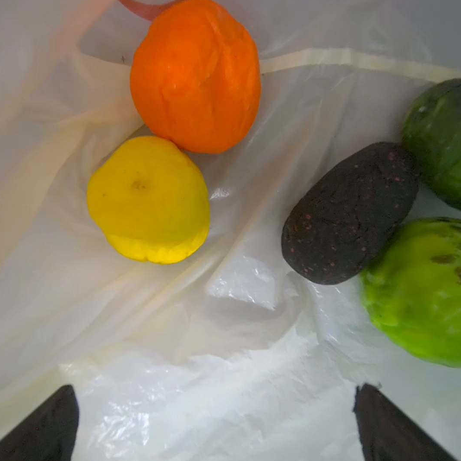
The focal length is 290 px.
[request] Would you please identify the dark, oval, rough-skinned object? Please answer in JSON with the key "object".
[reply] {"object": "avocado"}
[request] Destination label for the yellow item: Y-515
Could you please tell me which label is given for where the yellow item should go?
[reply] The yellow item should go to Y-515.
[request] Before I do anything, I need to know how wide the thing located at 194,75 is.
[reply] approx. 68 mm
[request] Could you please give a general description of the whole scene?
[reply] Several pieces of what look like fruit or vegetables, in orange, yellow, dark brown and green, rest on a pale, wrinkled plastic sheet or bag. Two dark gripper fingertips are visible at the bottom corners of the view.
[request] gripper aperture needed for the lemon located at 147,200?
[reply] approx. 67 mm
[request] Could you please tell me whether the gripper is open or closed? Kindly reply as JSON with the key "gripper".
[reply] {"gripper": "open"}
